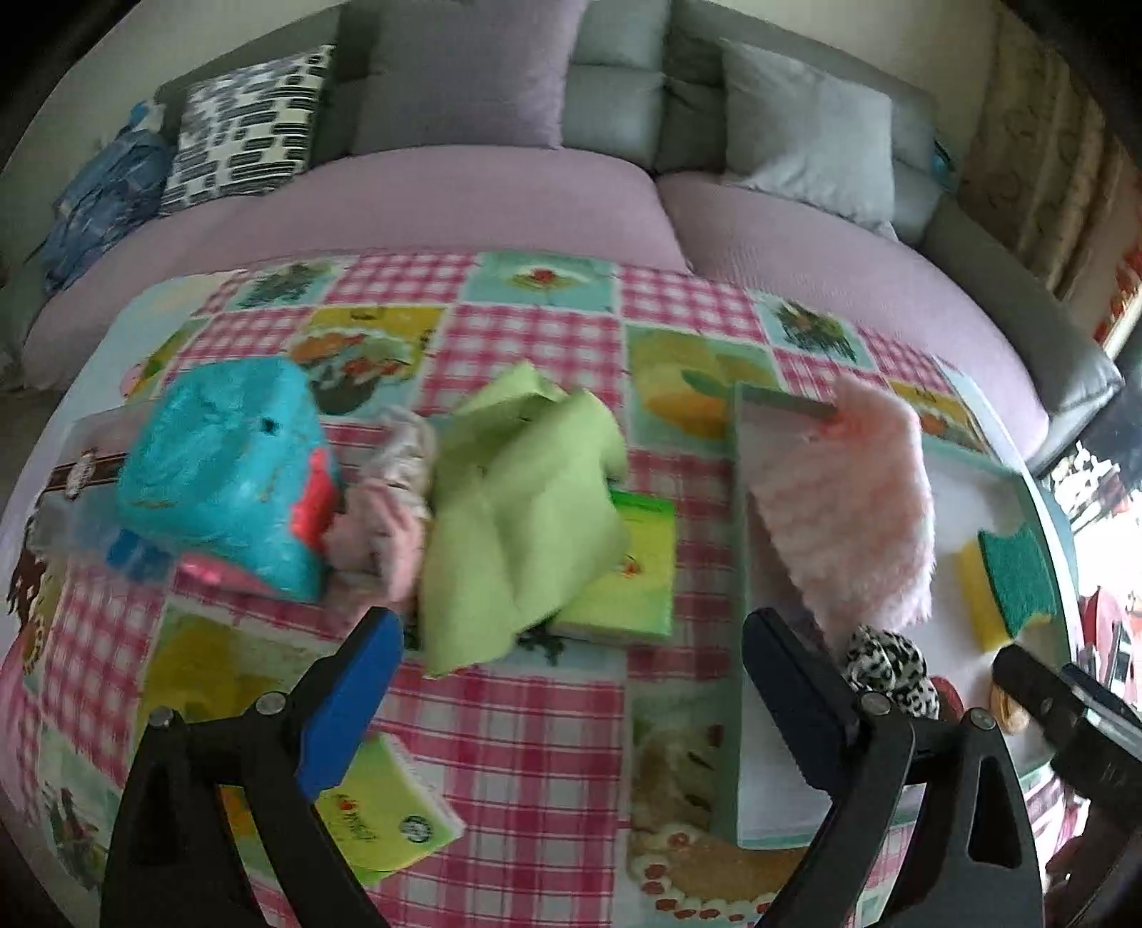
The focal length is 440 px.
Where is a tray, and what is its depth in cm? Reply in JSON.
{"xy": [767, 807], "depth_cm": 13.6}
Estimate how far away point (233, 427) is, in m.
0.12
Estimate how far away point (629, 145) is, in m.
0.68
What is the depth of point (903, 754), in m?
0.05
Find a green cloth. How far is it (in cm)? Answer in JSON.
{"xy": [525, 527], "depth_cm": 15.7}
